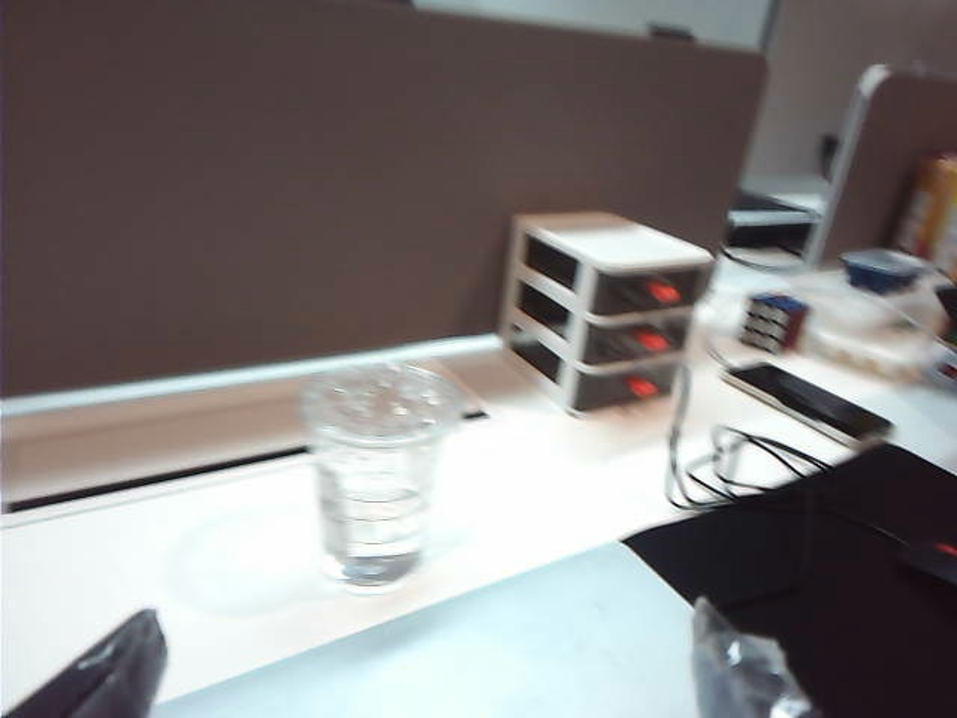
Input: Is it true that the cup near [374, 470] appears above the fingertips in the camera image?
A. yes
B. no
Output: A.
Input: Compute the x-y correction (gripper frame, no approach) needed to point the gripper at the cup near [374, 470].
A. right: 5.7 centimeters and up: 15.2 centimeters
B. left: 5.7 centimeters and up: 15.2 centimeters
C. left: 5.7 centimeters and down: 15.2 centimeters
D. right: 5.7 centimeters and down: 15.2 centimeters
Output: C.
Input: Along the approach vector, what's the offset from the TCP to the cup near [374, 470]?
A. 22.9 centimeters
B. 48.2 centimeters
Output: A.
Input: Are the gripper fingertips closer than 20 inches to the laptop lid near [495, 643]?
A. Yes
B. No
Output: A.
